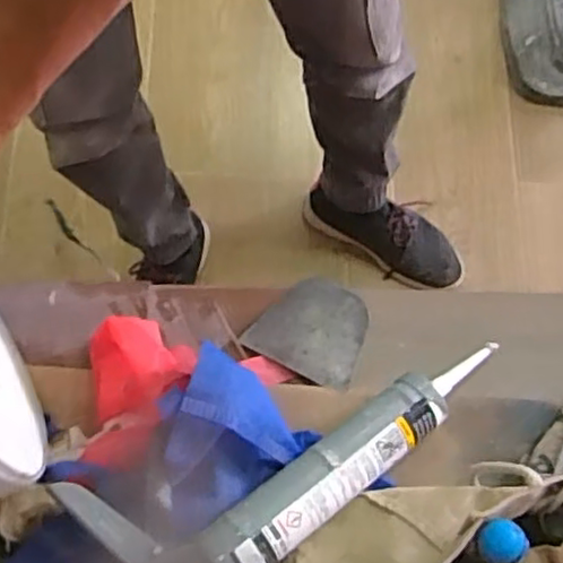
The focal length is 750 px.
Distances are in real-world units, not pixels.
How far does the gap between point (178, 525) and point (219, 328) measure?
0.20 metres

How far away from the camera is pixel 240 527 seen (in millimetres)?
558

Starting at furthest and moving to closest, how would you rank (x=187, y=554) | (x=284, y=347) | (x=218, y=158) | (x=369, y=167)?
(x=218, y=158) → (x=369, y=167) → (x=284, y=347) → (x=187, y=554)

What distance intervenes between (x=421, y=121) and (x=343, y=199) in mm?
310

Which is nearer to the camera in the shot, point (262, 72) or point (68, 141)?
point (68, 141)

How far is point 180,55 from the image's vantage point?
127.5 centimetres

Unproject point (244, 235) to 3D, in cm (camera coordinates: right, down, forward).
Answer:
(-5.7, -7.1, 117.9)

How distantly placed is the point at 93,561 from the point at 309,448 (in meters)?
0.19

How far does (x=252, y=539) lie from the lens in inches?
21.73

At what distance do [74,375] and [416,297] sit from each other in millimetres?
334

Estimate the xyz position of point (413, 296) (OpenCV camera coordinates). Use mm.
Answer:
(130, 15, 742)

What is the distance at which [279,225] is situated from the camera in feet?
3.91

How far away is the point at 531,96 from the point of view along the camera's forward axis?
4.186 ft

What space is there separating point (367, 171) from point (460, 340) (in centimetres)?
33.5

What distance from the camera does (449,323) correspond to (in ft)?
2.38

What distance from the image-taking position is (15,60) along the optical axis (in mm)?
371

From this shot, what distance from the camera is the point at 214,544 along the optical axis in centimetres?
55.7

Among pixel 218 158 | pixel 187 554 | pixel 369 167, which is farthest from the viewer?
pixel 218 158

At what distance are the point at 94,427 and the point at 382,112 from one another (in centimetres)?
51.2

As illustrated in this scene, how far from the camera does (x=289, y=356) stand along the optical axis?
69.1cm

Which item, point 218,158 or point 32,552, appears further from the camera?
point 218,158

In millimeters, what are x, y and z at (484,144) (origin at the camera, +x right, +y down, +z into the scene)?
(337, -228, 1253)

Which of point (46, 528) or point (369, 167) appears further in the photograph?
point (369, 167)
